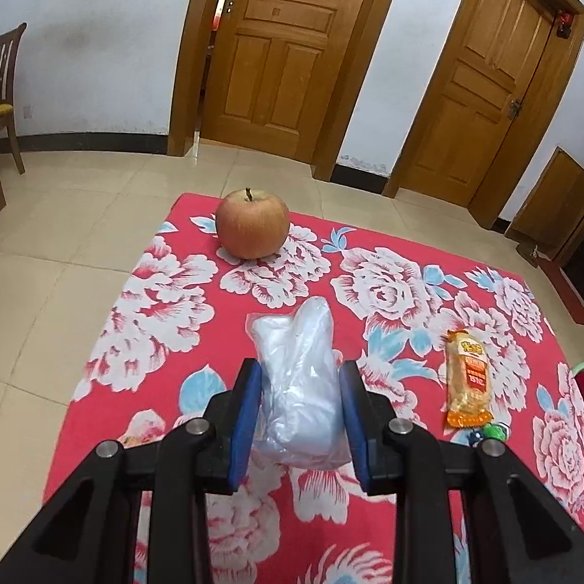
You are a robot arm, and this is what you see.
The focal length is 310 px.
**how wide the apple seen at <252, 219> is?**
To fit around the apple seen at <252, 219>, the fingers should spread 66 mm.

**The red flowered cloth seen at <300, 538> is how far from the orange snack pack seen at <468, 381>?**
From the orange snack pack seen at <468, 381> to the red flowered cloth seen at <300, 538> it is 180 mm.

